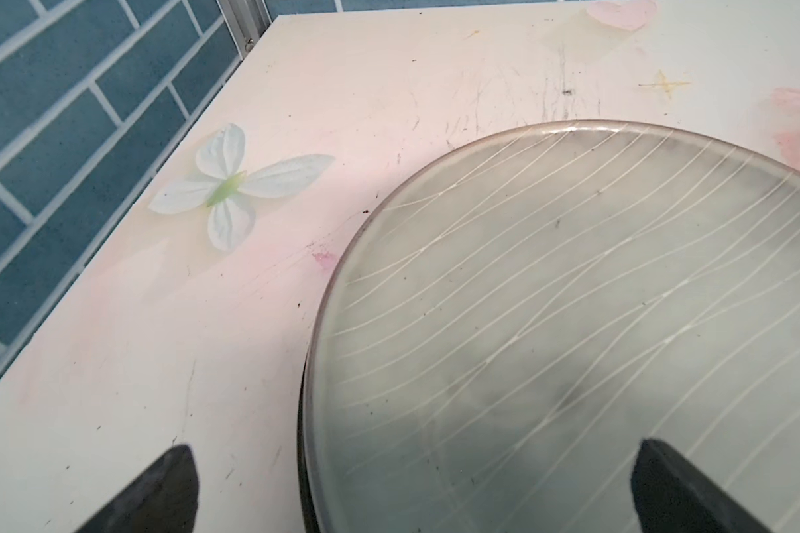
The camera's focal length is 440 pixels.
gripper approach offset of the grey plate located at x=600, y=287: 7.9 centimeters
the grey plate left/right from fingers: right 7.4 centimeters
